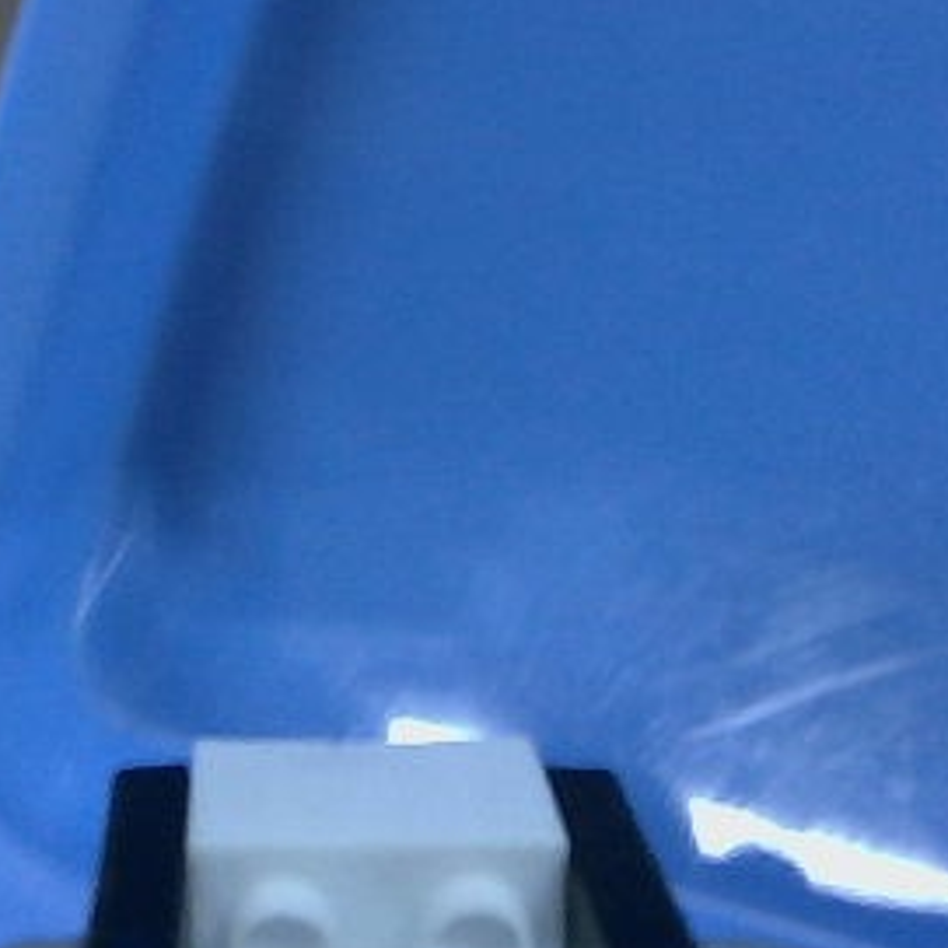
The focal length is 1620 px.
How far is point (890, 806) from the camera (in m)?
0.222
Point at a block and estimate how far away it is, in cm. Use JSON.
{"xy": [372, 904], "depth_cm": 13.2}
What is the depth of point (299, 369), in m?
0.224
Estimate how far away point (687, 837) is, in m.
0.224
